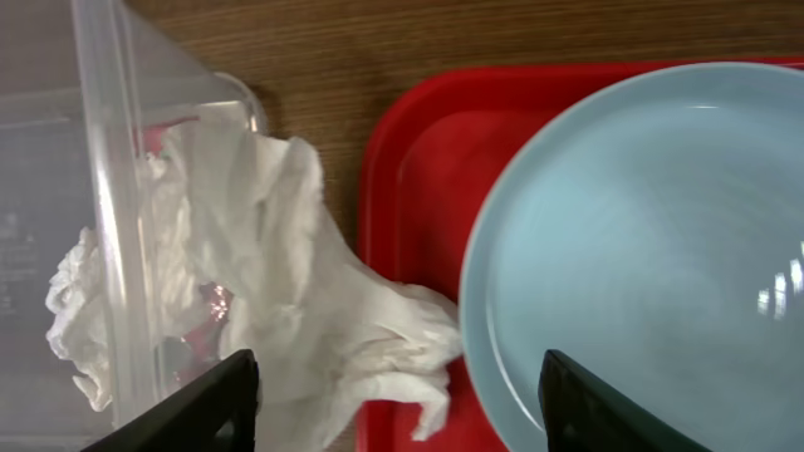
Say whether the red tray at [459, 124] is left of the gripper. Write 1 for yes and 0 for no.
0

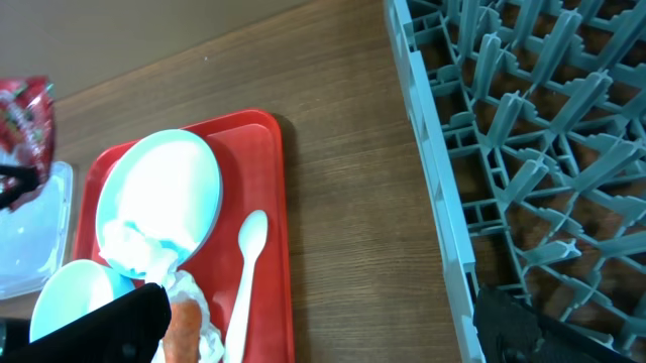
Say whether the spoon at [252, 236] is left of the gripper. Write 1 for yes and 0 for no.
1

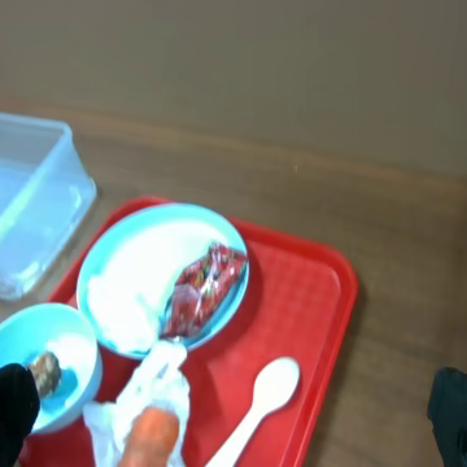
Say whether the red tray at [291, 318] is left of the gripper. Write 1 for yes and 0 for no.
0

